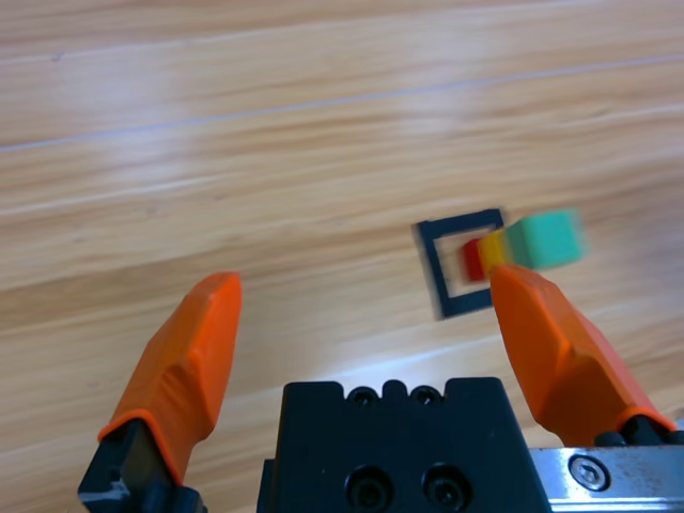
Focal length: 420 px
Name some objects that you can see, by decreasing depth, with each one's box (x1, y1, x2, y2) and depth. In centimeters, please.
red block: [461, 238, 485, 282]; 41.9 cm
yellow block: [479, 229, 510, 276]; 37.6 cm
green block: [506, 209, 586, 269]; 32.1 cm

